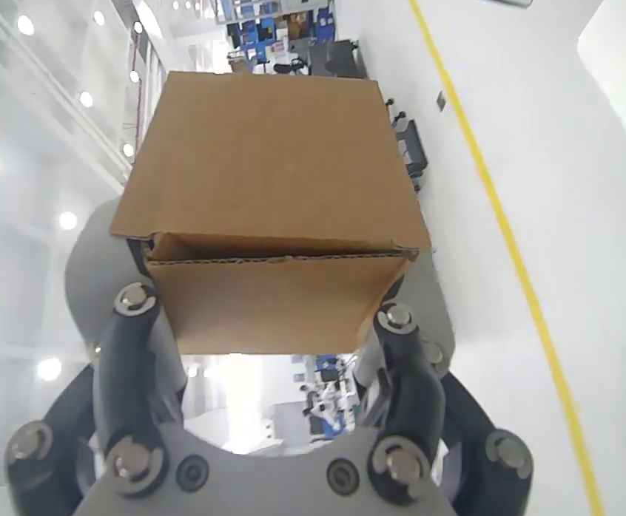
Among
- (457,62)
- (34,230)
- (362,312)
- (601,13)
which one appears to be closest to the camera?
(362,312)

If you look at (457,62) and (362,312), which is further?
(457,62)

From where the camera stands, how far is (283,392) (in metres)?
7.941

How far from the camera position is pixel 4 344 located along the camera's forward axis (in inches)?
197.55

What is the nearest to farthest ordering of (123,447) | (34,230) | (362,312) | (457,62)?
1. (123,447)
2. (362,312)
3. (457,62)
4. (34,230)

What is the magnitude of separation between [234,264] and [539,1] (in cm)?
207.0

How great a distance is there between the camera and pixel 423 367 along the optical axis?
0.281ft

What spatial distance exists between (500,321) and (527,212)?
29.75 inches

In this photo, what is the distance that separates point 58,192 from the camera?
6399 mm

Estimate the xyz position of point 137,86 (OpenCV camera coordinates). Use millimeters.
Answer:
(-4385, -4316, 8016)

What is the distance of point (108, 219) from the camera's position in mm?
91

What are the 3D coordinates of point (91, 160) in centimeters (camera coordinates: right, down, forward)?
(-490.4, -215.5, 709.5)

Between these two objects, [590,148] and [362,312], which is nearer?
[362,312]

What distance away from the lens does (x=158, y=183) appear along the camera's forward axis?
3.74 inches

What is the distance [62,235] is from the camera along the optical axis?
20.998 ft

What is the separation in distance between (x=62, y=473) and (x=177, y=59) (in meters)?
8.783

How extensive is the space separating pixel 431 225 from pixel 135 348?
3.231 meters

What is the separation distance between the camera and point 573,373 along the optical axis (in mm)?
1772

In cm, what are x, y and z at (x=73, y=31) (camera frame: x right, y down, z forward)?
(-523.5, -498.5, 660.9)

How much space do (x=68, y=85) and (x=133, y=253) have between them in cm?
887.8

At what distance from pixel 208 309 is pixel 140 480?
0.188 ft

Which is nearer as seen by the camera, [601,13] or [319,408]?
[601,13]

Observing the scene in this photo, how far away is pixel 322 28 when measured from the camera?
527.3 cm
